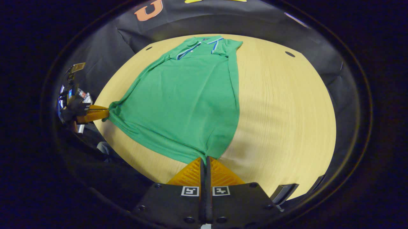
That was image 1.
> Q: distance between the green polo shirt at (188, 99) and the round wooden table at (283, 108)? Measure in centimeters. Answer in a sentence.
They're about 20.8 centimeters apart.
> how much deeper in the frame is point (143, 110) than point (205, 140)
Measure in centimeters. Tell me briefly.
By about 5.6 centimeters.
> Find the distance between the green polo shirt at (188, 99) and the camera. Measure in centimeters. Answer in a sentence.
It's about 21.4 centimeters away.
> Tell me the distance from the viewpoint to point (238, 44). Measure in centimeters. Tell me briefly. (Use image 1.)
Approximately 29.1 centimeters.
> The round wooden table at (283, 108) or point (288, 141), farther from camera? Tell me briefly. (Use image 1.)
Probably the round wooden table at (283, 108).
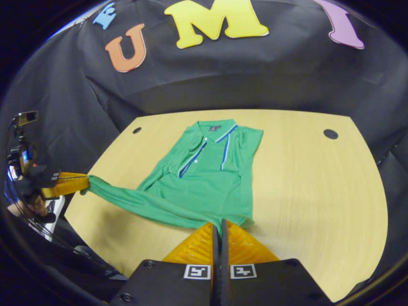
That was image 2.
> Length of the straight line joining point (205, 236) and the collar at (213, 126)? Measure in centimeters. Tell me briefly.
Best guess: 49.9 centimeters.
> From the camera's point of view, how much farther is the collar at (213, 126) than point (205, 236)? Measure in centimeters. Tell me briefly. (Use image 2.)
Around 45.9 centimeters deeper.
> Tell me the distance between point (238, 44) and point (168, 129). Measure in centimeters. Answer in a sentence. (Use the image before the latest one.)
The distance is about 42.3 centimeters.
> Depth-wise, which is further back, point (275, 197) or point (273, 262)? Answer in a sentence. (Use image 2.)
Point (275, 197) is further away.
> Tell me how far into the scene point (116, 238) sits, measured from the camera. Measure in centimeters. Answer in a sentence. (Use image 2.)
Point (116, 238) sits about 31.1 centimeters away.
